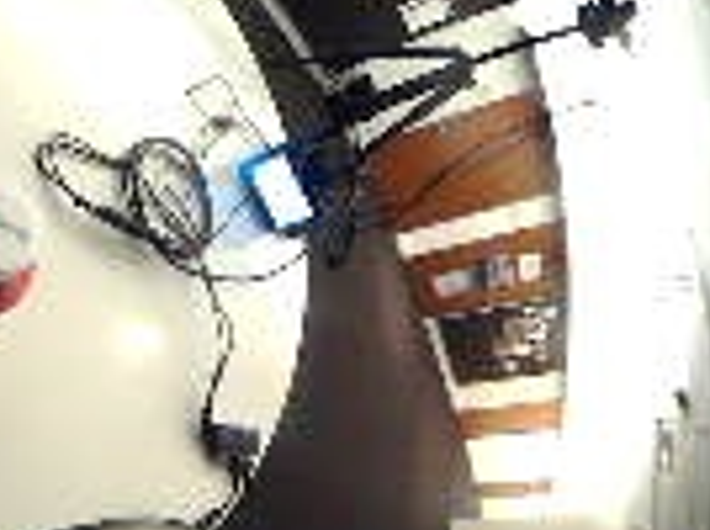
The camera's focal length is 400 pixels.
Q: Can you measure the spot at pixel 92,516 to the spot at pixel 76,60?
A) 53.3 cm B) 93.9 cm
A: A
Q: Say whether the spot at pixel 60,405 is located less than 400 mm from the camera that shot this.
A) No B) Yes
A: B
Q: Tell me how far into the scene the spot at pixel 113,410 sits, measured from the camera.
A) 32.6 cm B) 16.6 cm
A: A
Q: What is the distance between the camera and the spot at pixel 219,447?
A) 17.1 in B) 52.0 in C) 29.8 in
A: A
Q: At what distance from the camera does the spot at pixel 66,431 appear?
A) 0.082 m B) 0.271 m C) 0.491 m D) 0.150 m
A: B
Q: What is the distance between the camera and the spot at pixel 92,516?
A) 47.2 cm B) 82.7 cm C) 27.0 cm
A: C
